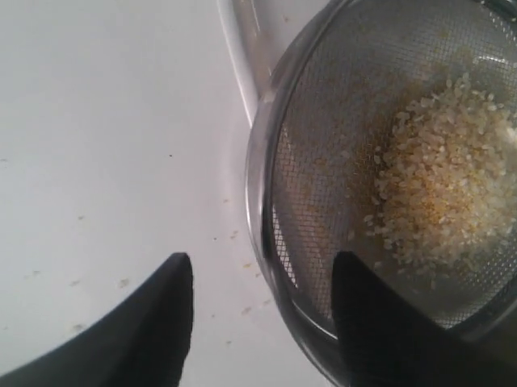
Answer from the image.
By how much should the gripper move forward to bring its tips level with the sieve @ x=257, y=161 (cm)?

8.6cm

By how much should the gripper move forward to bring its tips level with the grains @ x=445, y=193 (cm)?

8.4cm

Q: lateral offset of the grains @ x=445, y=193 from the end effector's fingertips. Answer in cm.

right 9.3cm

